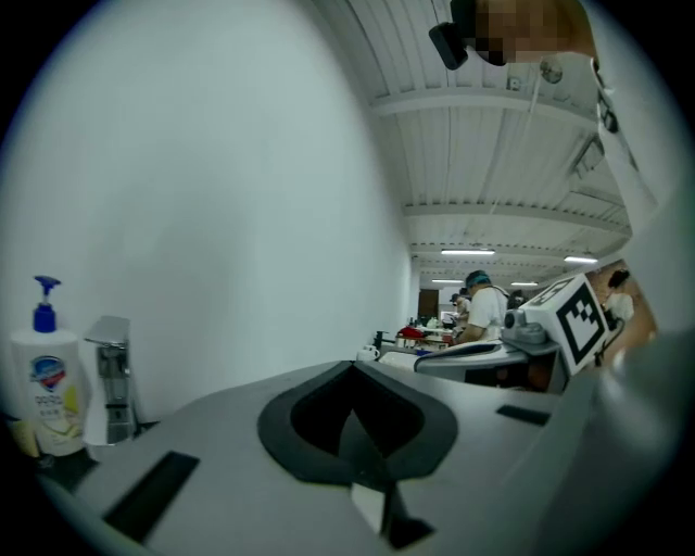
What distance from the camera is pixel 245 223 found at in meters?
0.305

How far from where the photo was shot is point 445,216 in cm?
247.6

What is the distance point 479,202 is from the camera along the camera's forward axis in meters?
2.093

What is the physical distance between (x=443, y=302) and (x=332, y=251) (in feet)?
14.695

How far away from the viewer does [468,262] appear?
12.075 feet

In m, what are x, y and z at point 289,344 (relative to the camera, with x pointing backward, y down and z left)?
(-0.433, 0.191, 0.168)

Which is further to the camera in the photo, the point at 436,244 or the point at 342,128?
the point at 436,244

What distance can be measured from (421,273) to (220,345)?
14.920ft

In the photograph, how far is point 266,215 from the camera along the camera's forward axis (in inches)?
13.78

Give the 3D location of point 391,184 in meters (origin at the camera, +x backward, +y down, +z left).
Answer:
(-1.675, -1.064, -0.488)

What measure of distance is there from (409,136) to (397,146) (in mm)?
174

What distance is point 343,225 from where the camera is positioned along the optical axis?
702mm

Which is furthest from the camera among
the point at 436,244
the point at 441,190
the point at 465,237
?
the point at 436,244

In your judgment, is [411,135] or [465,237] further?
[465,237]

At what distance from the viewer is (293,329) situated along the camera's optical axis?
0.448 meters

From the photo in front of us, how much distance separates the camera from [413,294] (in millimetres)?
3871

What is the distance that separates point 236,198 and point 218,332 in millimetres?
270
